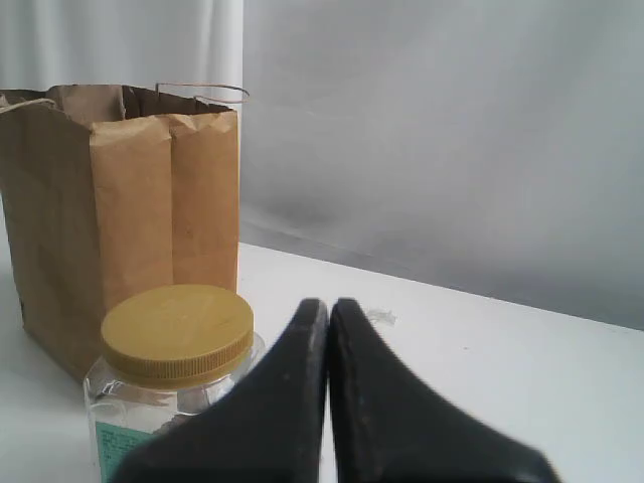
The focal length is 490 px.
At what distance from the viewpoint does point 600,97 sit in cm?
69.6

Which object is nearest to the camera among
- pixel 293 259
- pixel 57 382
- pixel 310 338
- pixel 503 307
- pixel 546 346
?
pixel 310 338

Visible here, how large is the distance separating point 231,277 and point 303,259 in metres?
0.289

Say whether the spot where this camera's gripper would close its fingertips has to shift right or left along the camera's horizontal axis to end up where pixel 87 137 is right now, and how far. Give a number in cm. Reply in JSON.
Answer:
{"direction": "left", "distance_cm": 17.4}

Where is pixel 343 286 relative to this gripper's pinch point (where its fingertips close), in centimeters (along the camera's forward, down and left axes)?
(61.0, 6.1, -3.2)

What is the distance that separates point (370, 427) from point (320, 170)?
851 millimetres

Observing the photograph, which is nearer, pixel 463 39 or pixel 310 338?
pixel 310 338

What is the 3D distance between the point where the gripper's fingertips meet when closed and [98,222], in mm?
325

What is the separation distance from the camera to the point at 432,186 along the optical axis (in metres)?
0.830

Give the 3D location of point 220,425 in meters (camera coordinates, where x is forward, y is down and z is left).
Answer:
(0.065, 0.026, 0.013)

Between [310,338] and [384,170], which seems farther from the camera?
[384,170]

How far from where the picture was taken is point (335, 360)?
0.099 m

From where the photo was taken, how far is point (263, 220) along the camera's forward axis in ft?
3.293

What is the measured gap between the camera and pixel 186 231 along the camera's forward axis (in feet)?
1.512

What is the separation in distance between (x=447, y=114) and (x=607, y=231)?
29.5 centimetres

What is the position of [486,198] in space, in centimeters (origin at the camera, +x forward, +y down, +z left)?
(80.0, -3.7, -26.6)

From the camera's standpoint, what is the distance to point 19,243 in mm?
508

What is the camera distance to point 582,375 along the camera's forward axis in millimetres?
569

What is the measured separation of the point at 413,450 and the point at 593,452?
0.504 metres

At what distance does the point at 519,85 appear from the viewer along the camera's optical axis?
2.394 ft

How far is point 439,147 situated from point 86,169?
0.568m

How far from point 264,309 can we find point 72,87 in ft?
1.133

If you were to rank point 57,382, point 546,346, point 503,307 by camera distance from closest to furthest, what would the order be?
point 57,382
point 546,346
point 503,307

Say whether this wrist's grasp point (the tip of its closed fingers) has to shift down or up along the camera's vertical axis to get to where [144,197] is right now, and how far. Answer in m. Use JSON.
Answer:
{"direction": "up", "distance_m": 0.054}

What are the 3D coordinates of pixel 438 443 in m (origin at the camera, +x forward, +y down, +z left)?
(0.059, 0.026, -0.014)

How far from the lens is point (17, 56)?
3.495 feet
